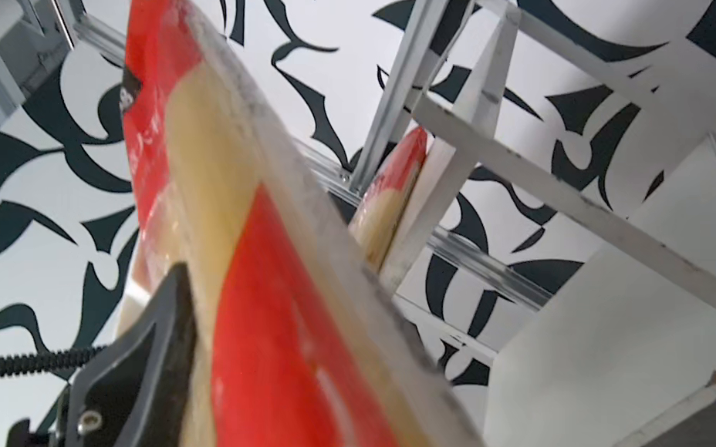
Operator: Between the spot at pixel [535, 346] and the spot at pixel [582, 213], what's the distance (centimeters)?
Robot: About 27.9 cm.
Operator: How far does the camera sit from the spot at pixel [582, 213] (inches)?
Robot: 8.9 in.
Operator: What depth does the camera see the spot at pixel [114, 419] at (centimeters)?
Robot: The camera is 15.0 cm from the spot at pixel [114, 419].
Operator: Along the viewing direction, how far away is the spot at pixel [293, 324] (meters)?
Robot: I'd estimate 0.073 m.
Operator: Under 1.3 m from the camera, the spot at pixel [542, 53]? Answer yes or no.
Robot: Yes
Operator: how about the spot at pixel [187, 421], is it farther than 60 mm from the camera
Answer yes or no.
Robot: Yes
